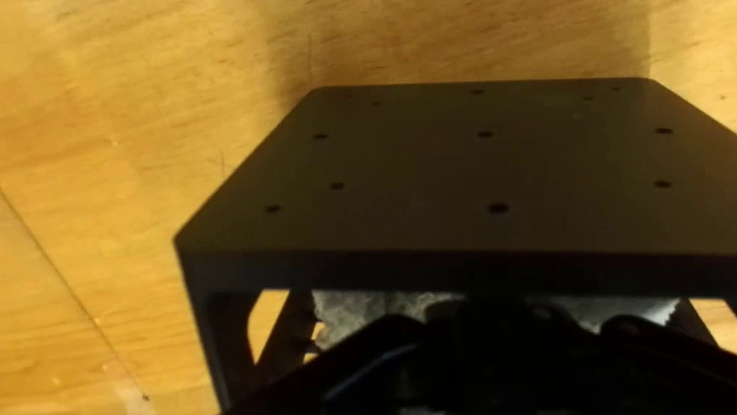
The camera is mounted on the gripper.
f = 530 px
farther item, pixel (310, 28) vs pixel (145, 170): Pixel (145, 170).
pixel (14, 90) depth (from camera): 249 millimeters.
deeper of pixel (317, 204) and pixel (266, 161): Pixel (266, 161).
